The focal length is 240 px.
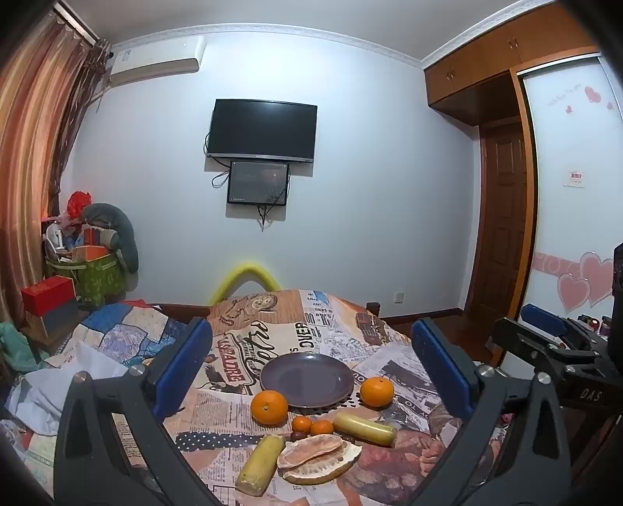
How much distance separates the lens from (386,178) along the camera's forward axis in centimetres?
177.4

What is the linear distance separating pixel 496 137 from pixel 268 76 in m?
2.135

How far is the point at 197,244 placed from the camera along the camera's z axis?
5.064 feet

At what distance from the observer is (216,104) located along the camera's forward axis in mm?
1334

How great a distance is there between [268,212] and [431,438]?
1556 millimetres

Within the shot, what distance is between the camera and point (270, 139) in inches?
57.70

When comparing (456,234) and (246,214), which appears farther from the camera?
(456,234)

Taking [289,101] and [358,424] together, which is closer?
[358,424]

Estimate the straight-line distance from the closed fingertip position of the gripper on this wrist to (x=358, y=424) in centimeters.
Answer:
30.7

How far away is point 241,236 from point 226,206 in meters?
0.238

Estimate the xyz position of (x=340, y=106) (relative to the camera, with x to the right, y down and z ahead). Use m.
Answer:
(0.214, -1.112, 1.596)

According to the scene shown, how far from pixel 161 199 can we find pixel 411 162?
197.7 centimetres

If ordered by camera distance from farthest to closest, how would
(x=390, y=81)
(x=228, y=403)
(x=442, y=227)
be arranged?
(x=442, y=227)
(x=390, y=81)
(x=228, y=403)

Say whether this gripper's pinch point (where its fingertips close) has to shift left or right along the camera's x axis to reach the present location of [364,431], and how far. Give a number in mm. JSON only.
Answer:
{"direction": "right", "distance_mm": 82}

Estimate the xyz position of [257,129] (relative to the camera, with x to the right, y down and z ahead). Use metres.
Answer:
(-0.372, -0.817, 1.433)

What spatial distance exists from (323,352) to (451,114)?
94.15 inches

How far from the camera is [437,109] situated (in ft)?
5.777

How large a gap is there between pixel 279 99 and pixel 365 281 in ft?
5.146

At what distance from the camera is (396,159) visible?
1767 millimetres

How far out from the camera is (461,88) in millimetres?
1276

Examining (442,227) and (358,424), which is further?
(442,227)

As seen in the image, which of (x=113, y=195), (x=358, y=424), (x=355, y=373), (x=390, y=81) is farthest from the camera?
(x=390, y=81)

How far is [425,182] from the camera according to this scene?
1.860m

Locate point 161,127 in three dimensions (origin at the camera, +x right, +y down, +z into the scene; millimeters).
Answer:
(-1115, -906, 1329)

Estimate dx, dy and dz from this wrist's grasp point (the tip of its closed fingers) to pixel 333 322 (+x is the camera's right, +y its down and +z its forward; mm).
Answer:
(73, 211, 669)

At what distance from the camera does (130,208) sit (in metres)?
1.372

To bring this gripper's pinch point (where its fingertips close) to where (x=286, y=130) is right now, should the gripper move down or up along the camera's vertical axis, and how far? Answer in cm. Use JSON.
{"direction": "up", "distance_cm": 85.7}
